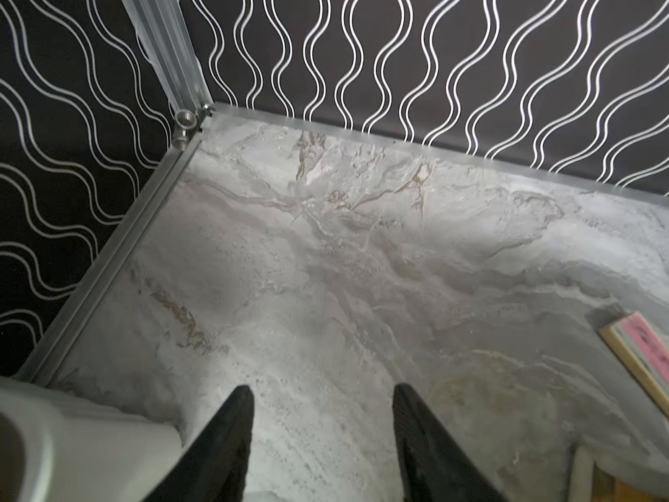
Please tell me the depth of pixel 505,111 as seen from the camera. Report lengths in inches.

I'd say 12.0 inches.

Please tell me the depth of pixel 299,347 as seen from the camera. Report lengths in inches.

I'd say 9.0 inches.

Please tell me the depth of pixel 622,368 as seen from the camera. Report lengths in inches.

I'd say 9.5 inches.

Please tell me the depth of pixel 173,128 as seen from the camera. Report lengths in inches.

I'd say 13.7 inches.

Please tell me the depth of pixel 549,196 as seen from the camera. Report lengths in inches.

I'd say 12.6 inches.

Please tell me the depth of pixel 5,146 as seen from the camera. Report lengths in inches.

I'd say 7.7 inches.

